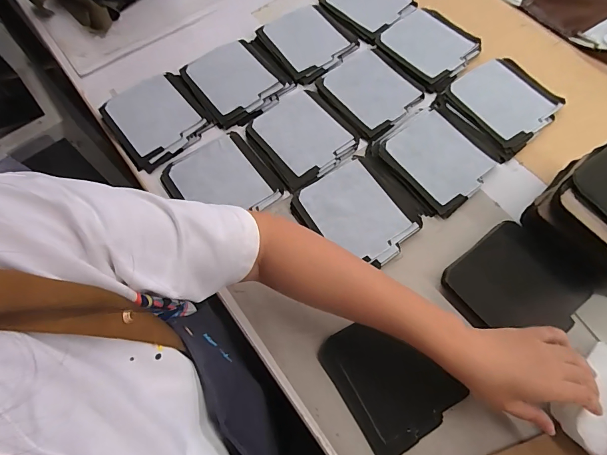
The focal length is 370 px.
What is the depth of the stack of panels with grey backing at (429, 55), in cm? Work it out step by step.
Endpoints: (402, 18), (461, 70)
True size ≈ 13.4 cm
Size in pixels = √((461 - 402)² + (70 - 18)²) = 79 px
Distance = focal length · true size / size in pixels = 370 · 13.4 / 79 = 62.8 cm
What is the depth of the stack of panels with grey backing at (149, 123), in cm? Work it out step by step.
Endpoints: (119, 144), (191, 92)
True size ≈ 13.9 cm
Size in pixels = √((191 - 119)² + (144 - 92)²) = 89 px
Distance = focal length · true size / size in pixels = 370 · 13.9 / 89 = 57.8 cm
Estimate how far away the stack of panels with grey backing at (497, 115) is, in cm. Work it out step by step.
Endpoints: (460, 76), (537, 133)
True size ≈ 14.7 cm
Size in pixels = √((537 - 460)² + (133 - 76)²) = 96 px
Distance = focal length · true size / size in pixels = 370 · 14.7 / 96 = 56.7 cm
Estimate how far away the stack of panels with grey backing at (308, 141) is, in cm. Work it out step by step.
Endpoints: (270, 166), (338, 115)
True size ≈ 12.9 cm
Size in pixels = √((338 - 270)² + (166 - 115)²) = 85 px
Distance = focal length · true size / size in pixels = 370 · 12.9 / 85 = 56.2 cm
